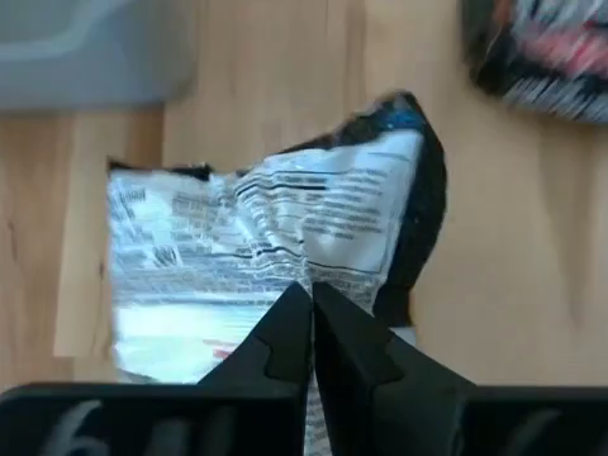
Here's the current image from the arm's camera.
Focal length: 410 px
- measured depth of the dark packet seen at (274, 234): 11.9 cm
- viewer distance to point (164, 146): 19.1 cm
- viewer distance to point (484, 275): 19.1 cm
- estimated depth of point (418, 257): 12.3 cm
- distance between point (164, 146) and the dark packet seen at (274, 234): 10.1 cm
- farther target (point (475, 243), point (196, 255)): point (475, 243)
